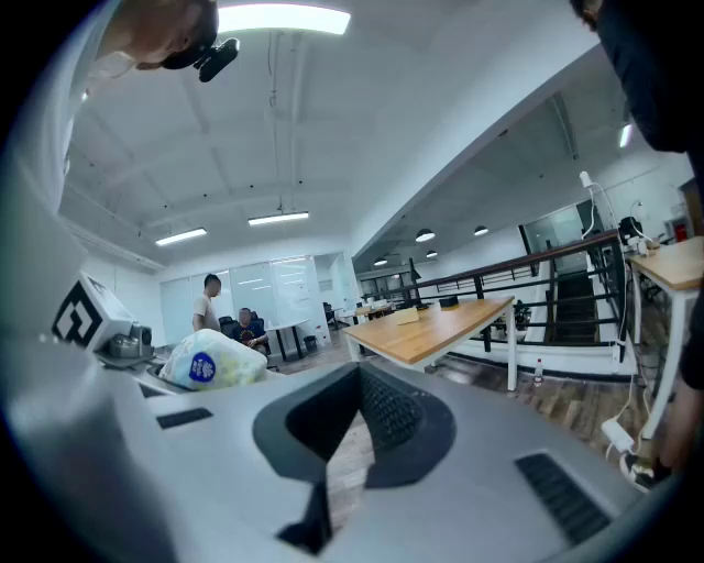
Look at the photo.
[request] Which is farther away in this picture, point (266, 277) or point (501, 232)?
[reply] point (501, 232)
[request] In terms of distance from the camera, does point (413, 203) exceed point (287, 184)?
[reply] no
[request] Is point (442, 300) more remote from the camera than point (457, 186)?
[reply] no
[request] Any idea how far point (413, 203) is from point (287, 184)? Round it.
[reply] 9 ft
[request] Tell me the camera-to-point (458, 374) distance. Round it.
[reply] 5 ft
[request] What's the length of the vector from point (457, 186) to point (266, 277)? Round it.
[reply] 20 ft
